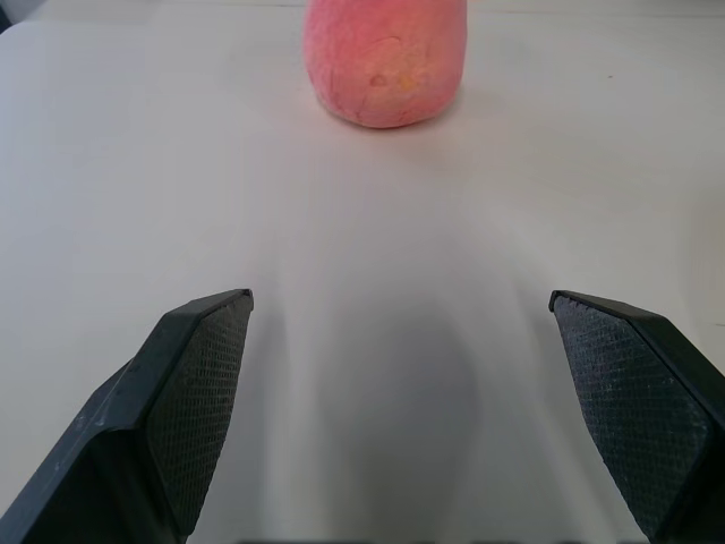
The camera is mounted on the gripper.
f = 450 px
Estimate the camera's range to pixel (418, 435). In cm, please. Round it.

Pixel (418, 435) has a depth from the camera of 11 centimetres.

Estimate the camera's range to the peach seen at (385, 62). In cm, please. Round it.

The peach seen at (385, 62) has a depth from the camera of 16 centimetres.

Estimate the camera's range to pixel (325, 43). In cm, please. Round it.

Pixel (325, 43) has a depth from the camera of 17 centimetres.

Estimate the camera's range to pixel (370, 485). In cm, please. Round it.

Pixel (370, 485) has a depth from the camera of 10 centimetres.

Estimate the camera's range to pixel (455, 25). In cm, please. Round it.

Pixel (455, 25) has a depth from the camera of 16 centimetres.

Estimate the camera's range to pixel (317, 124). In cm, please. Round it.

Pixel (317, 124) has a depth from the camera of 19 centimetres.

